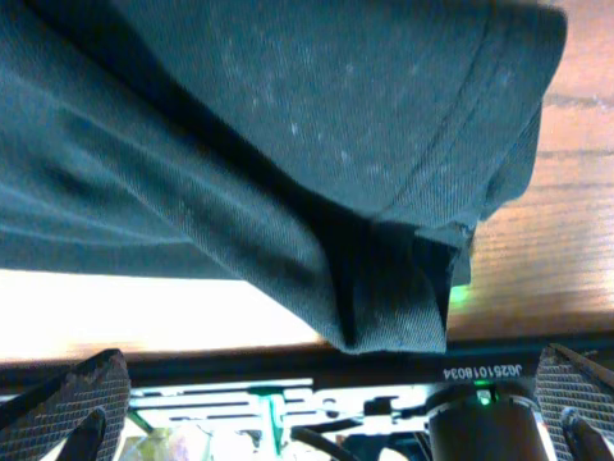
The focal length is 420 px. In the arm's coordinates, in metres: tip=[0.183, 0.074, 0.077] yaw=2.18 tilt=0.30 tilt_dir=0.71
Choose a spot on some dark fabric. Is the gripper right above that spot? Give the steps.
Dark fabric: pixel (279, 145)
Going straight down, the gripper lands at: (323, 209)
Offset right in the picture ≈ -0.012 m
Offset up in the picture ≈ 0.026 m
Picture right, in the arm's axes = (cos(yaw), sin(yaw)) = (cos(2.18), sin(2.18)) = (-0.572, 0.820)
Picture up, in the arm's axes = (-sin(yaw), cos(yaw)) = (-0.820, -0.572)
Move = offset right · picture right + offset up · picture up = -0.012 · (-0.572, 0.820) + 0.026 · (-0.820, -0.572) = (-0.014, -0.025) m
Goal = tip + move = (0.183, 0.074) + (-0.014, -0.025) = (0.169, 0.049) m
Length of the move = √((-0.014)² + (-0.025)²) = 0.029 m
Lined up (within 0.02 m)? 0.029 ≥ 0.02, so no
